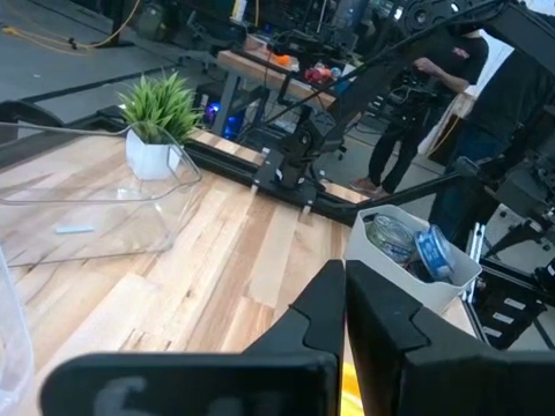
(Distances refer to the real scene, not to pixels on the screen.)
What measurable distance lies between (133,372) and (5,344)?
0.18 meters

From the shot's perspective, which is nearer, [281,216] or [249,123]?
[281,216]

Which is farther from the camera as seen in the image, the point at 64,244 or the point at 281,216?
the point at 281,216

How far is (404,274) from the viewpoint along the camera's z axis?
53.8cm

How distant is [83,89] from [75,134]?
268.6cm

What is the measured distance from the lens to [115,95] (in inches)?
121.01

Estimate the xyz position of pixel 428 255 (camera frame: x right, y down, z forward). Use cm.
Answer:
(23.1, 7.4, 55.3)

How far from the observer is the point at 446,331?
6.2cm

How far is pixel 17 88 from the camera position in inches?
103.39

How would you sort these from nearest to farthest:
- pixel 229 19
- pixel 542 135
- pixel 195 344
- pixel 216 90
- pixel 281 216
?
pixel 195 344, pixel 542 135, pixel 281 216, pixel 216 90, pixel 229 19

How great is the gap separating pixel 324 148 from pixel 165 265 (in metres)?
0.35

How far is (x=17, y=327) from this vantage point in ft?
0.60

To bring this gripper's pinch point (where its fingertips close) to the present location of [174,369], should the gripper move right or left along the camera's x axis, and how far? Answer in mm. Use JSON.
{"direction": "left", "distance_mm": 30}

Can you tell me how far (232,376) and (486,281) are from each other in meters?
0.82

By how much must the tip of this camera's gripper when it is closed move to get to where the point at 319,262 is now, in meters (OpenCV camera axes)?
(0.047, 0.066, 0.478)

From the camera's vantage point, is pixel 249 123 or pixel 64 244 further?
pixel 249 123

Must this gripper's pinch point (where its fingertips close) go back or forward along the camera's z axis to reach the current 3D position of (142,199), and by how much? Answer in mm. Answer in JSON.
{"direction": "forward", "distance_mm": 316}

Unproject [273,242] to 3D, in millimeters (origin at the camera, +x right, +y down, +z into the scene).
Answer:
(-5, 54, 596)

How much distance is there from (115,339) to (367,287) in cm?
34.7

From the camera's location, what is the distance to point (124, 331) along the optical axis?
37.6cm

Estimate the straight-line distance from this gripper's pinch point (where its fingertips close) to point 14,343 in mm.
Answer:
160

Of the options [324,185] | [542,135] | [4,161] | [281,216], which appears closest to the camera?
[542,135]

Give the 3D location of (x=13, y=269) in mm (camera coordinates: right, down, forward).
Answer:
(-264, 62, 399)

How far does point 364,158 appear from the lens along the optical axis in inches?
141.79

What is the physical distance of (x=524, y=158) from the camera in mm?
471

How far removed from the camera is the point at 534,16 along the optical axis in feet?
1.45

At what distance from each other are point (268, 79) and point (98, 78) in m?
2.12
